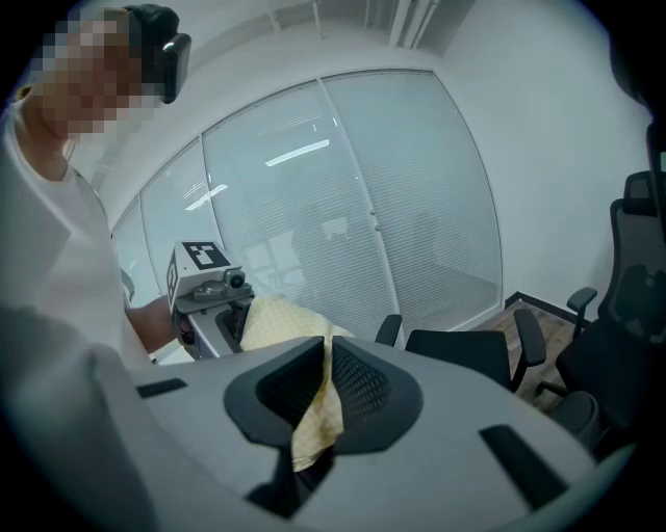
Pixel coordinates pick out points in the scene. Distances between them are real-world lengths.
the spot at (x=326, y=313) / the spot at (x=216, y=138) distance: 169.5 centimetres.
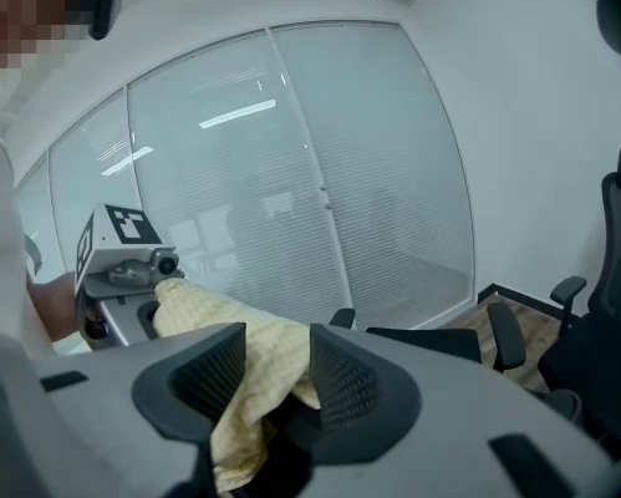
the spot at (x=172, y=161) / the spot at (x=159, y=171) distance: 10.5 centimetres.
